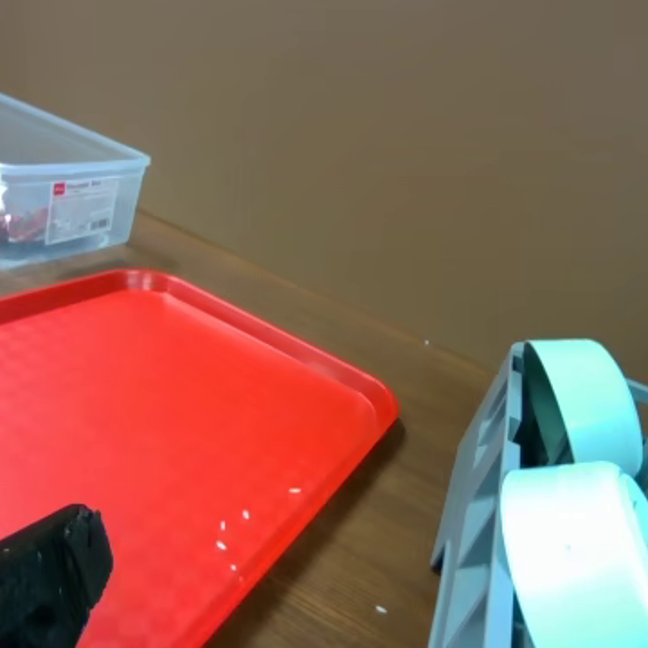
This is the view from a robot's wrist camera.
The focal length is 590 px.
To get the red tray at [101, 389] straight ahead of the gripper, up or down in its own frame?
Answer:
Down.
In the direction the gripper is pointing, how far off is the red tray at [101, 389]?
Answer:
About 27.5 cm.
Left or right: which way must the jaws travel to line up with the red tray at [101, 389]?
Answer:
Left.
